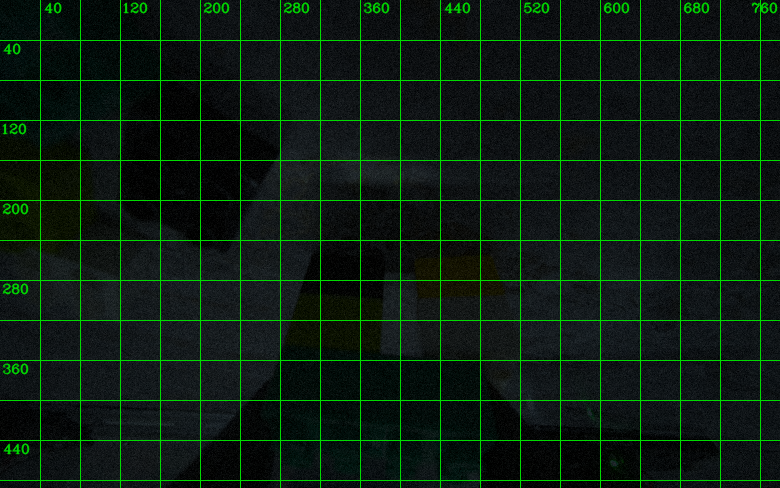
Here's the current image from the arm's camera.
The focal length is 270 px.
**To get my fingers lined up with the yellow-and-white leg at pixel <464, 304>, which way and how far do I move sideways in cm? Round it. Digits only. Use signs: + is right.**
+3

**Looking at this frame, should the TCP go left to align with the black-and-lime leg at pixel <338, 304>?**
yes

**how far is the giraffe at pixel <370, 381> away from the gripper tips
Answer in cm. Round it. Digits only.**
2

